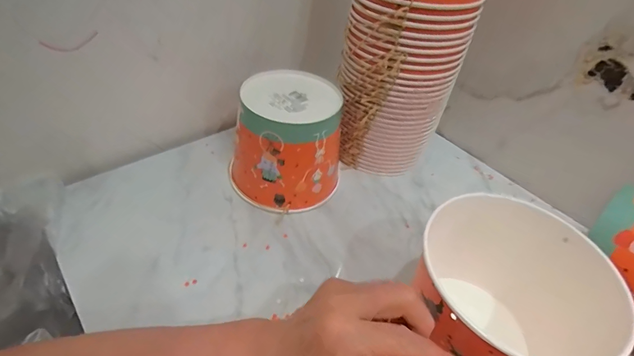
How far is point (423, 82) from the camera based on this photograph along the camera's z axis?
48.3cm

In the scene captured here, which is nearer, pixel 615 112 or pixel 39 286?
pixel 39 286

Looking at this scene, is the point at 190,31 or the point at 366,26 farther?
the point at 190,31

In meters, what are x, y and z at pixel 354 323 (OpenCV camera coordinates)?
(0.025, 0.098, 0.247)

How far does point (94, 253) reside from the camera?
0.41m

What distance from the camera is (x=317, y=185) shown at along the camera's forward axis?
0.49m

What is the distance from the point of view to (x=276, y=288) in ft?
1.33

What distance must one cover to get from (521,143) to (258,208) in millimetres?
413

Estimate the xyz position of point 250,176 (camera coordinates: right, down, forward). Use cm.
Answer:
(-8.7, -0.2, 47.6)

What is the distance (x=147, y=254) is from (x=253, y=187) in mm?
150

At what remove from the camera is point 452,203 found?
1.148 feet

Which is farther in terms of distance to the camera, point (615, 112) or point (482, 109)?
point (482, 109)

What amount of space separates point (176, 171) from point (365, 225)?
274 millimetres

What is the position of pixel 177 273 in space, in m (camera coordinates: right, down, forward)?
(-0.158, 0.108, 0.410)

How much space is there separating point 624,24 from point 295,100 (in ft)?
1.28

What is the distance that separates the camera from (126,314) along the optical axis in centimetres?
36.9

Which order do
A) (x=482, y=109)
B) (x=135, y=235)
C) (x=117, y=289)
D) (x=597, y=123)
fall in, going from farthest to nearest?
(x=482, y=109), (x=597, y=123), (x=135, y=235), (x=117, y=289)

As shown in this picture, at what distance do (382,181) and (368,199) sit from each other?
0.05 metres

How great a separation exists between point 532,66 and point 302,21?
0.35 metres

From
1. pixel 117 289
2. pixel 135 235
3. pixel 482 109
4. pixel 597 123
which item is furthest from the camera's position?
pixel 482 109

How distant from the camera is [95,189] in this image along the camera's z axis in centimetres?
48.0

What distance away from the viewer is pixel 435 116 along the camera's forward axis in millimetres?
533

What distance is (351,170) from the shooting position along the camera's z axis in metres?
0.57
